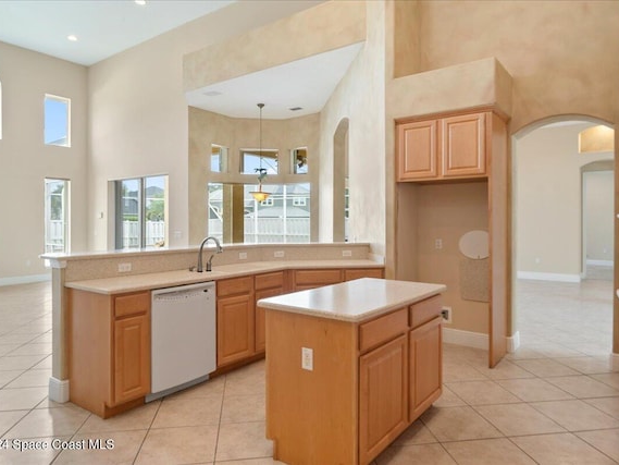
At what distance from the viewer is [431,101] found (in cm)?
401

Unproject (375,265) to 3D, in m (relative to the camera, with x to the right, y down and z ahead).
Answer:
(0.72, 0.35, 4.36)

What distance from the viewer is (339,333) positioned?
6.77 ft

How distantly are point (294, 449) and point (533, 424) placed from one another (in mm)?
1678

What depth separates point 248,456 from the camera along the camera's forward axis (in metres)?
2.36

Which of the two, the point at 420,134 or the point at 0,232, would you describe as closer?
the point at 420,134

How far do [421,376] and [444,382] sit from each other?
0.96m

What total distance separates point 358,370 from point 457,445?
3.26 feet

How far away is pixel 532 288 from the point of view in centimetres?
819

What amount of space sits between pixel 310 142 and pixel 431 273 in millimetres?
4562

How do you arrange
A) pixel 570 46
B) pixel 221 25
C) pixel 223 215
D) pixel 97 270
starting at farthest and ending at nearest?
pixel 223 215
pixel 221 25
pixel 570 46
pixel 97 270

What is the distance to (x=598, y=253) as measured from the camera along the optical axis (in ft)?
38.3

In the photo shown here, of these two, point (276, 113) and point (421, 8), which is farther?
point (276, 113)

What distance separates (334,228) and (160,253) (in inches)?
159

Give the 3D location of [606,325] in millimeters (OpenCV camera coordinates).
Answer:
(3887, 1209, 5244)

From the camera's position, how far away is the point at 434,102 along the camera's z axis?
398 centimetres

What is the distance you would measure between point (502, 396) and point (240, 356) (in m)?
2.20

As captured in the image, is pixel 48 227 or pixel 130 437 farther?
pixel 48 227

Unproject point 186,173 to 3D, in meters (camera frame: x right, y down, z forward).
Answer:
(-2.29, -1.10, 7.63)

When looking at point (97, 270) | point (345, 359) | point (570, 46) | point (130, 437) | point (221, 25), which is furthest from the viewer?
point (221, 25)

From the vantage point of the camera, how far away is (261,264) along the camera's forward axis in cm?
437

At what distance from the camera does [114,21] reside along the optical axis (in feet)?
25.6

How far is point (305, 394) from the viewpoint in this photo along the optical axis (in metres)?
2.18
